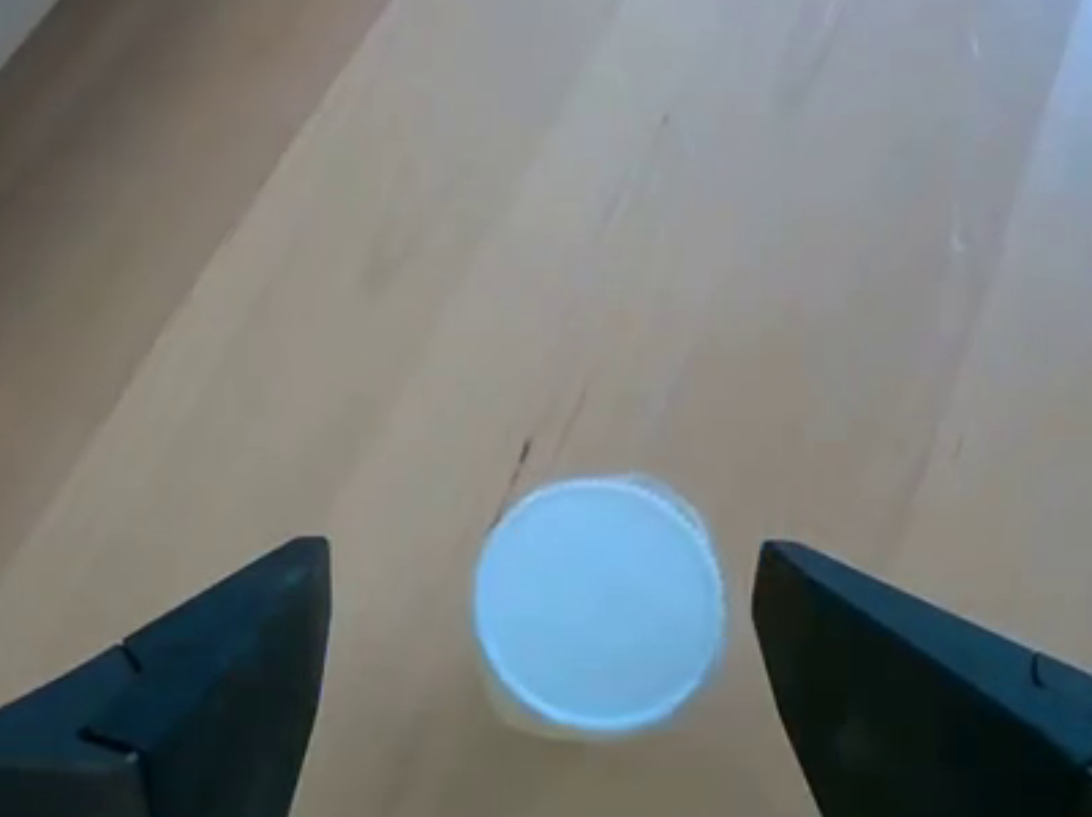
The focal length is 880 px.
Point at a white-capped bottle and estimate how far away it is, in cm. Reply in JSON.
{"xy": [597, 608], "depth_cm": 9.1}
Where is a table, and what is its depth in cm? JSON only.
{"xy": [891, 268], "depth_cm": 17.3}
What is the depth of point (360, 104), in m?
0.189
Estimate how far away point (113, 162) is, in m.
0.185
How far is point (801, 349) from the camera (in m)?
0.167
